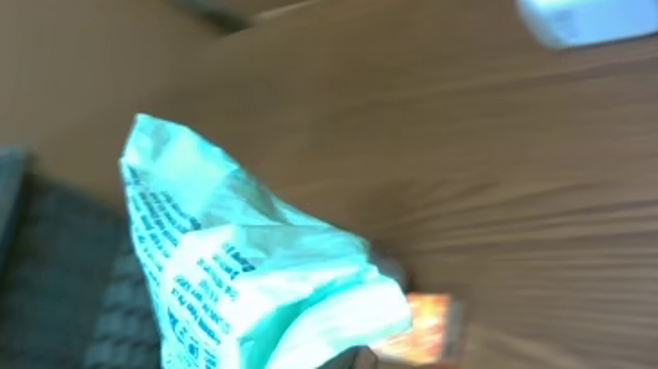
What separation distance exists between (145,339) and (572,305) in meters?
0.480

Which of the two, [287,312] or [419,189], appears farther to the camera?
[419,189]

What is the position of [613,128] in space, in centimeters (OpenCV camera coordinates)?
(19.9, -3.8, 44.1)

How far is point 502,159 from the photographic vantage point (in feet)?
1.631

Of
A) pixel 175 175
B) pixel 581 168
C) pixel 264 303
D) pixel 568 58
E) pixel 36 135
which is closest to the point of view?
pixel 264 303

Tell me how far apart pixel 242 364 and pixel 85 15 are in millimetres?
1005

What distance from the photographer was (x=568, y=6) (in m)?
0.442

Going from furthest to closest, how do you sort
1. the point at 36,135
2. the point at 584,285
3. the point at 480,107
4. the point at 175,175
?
the point at 36,135 → the point at 480,107 → the point at 584,285 → the point at 175,175

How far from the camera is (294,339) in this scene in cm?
8.2

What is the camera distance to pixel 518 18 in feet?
1.782

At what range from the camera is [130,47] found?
3.314ft

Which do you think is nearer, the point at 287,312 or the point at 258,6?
the point at 287,312

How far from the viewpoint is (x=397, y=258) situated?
1.760 feet

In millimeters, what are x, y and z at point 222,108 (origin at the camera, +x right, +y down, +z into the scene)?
(-164, -115, 899)

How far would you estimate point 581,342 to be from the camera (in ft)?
1.300

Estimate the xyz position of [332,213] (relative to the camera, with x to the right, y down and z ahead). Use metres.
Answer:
(0.003, 0.031, 0.624)

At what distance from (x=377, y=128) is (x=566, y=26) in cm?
21.0

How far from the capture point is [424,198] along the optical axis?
0.541 metres

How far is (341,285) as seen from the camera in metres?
0.086

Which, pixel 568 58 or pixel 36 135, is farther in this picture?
pixel 36 135

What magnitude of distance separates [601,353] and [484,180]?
168 millimetres

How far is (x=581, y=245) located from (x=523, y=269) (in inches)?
1.71

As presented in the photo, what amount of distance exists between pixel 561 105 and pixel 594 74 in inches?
1.18
